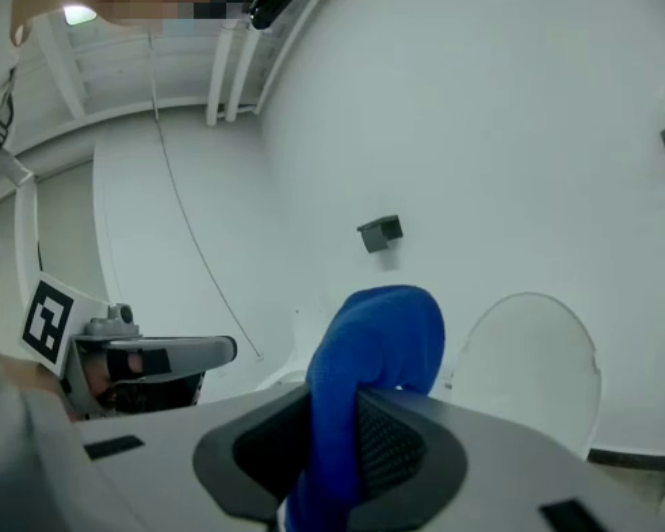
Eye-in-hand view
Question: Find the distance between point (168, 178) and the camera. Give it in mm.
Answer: 1289 millimeters or so.

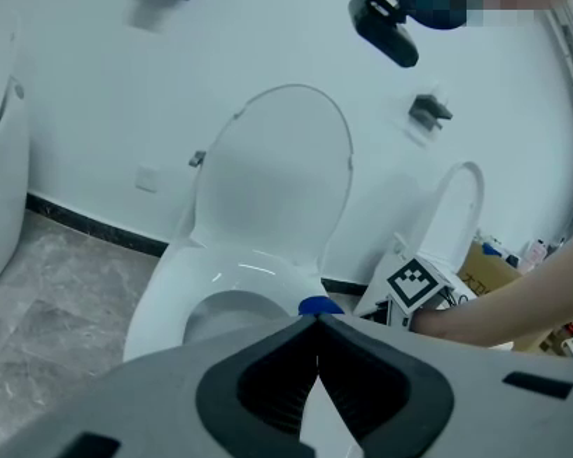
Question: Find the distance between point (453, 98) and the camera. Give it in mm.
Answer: 716 millimeters or so.

